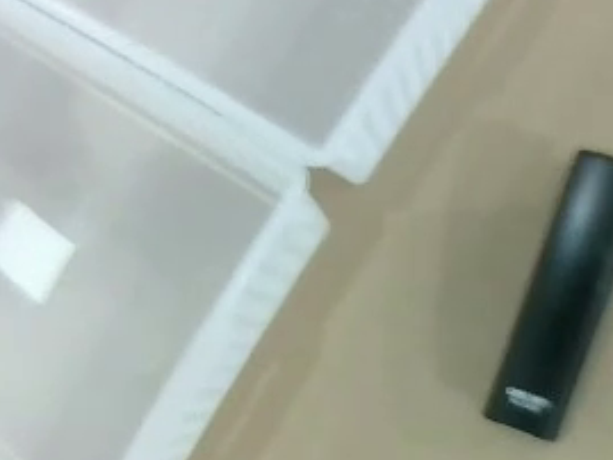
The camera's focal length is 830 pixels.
Input: Tell me how far into the scene the stapler at (566, 294) sits, measured from the camera.
Output: About 292 millimeters.
Input: Which of point (534, 288) and point (71, 87) is the camera farther from?
Output: That would be point (71, 87).
Input: Calculate the distance from the stapler at (566, 294) to point (251, 445).
Output: About 162 millimeters, straight-line.
Input: Estimate the true distance between point (548, 381) and point (534, 288).
Output: I get 36 millimeters.
Input: distance point (149, 292) and point (297, 149)
Output: My estimate is 128 millimeters.
Input: Point (149, 292) and point (548, 381): which of them is farther from the lens?
Output: I think point (149, 292).
Input: Tell me the distance from the viewpoint to point (297, 149).
Output: About 312 millimeters.
Input: how much farther is point (126, 7) compared to point (251, 445)
Output: by 70 millimeters
